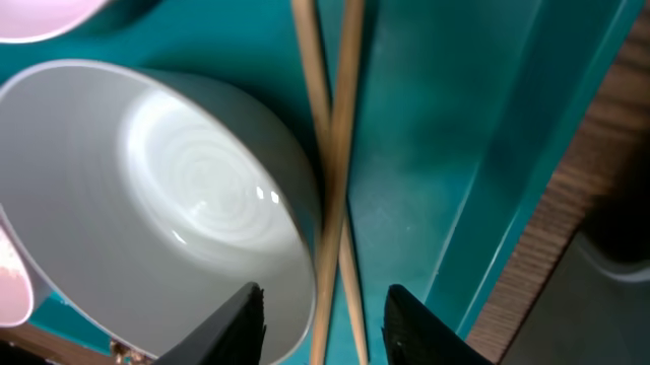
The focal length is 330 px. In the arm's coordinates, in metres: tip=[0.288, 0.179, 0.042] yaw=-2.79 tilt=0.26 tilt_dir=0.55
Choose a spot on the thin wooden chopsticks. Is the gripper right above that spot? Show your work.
Thin wooden chopsticks: pixel (340, 122)
Going straight down, the gripper lands at: (349, 222)
Offset right in the picture: about -0.004 m
Offset up in the picture: about 0.041 m
Picture right, in the arm's axes = (cos(yaw), sin(yaw)) = (cos(-2.79), sin(-2.79)) = (-0.939, -0.344)
Picture up, in the arm's axes = (-sin(yaw), cos(yaw)) = (0.344, -0.939)
Move = offset right * picture right + offset up * picture up = -0.004 * (-0.939, -0.344) + 0.041 * (0.344, -0.939) = (0.018, -0.037) m
New position = tip + move = (0.288, 0.179) + (0.018, -0.037) = (0.306, 0.142) m
Length of the move = sqrt(0.018^2 + (-0.037)^2) = 0.041 m
Lined up (within 0.02 m)? 0.041 >= 0.02, so no
